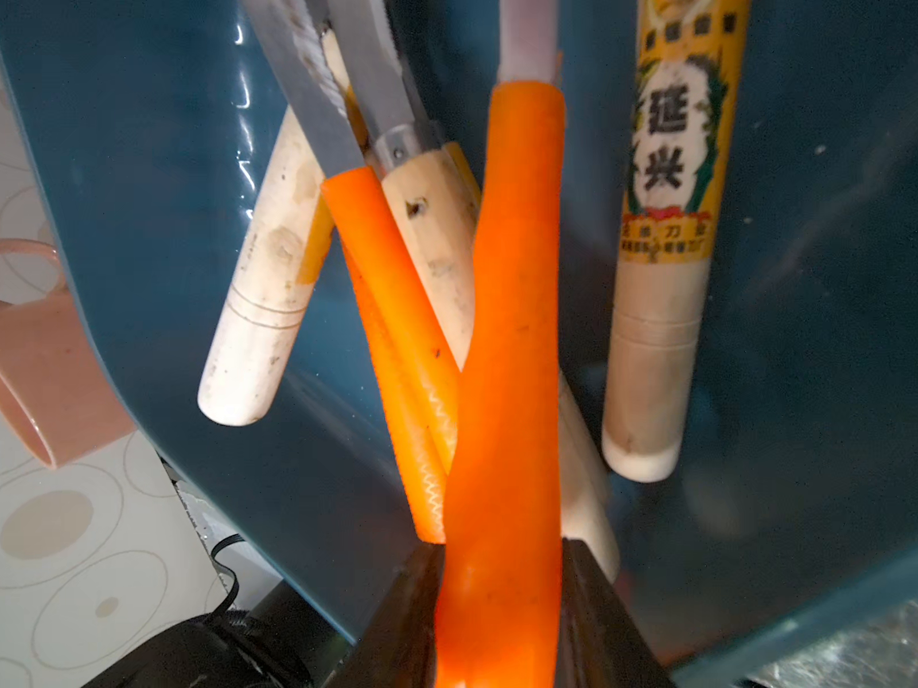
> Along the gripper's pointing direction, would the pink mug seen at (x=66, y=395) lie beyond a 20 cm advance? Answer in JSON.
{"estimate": false}
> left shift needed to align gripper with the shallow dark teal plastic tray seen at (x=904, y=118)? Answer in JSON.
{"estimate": false}
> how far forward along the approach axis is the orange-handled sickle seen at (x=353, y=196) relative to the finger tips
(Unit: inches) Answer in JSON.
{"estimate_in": 1.8}
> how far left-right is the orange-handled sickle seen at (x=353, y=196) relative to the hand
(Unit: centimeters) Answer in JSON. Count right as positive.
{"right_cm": -4.1}
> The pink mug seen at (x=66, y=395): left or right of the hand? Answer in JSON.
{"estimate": "left"}
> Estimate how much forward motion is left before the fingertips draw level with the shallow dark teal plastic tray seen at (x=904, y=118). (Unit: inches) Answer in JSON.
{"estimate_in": 1.2}
